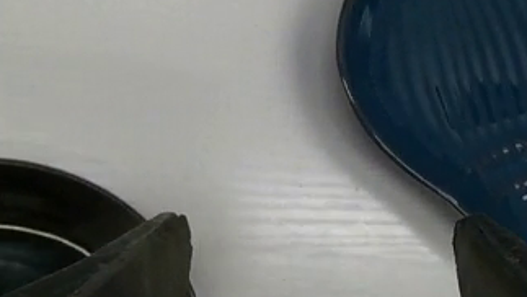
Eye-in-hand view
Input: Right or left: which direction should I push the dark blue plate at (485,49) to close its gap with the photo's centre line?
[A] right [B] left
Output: B
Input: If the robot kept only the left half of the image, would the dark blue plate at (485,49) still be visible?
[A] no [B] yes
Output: A
